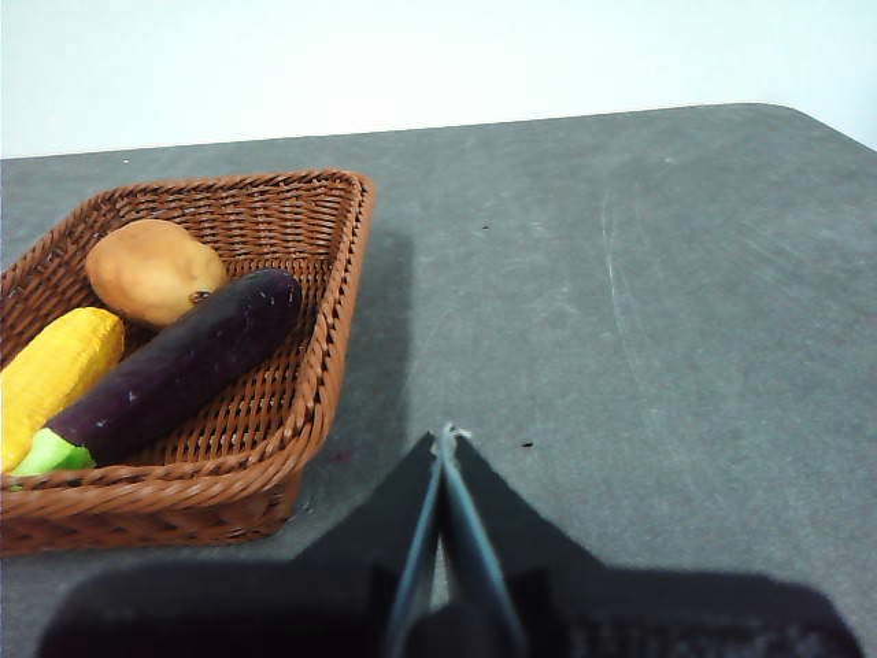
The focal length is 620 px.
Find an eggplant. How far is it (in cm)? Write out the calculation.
Pixel: (159, 387)
Endpoints: (135, 351), (186, 418)
Span in the image = √((186 - 135)² + (418 - 351)²) = 84 px
Physical span ≈ 3.8 cm
Distance from the camera = focal length · physical span / span in the image = 620 · 3.8 / 84 = 28.0 cm
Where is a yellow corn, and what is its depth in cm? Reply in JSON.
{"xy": [77, 346], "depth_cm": 29.5}
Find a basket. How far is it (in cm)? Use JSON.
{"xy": [217, 483], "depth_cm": 20.6}
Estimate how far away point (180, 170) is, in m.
0.638
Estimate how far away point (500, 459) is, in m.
0.284
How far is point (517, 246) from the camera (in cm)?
45.6
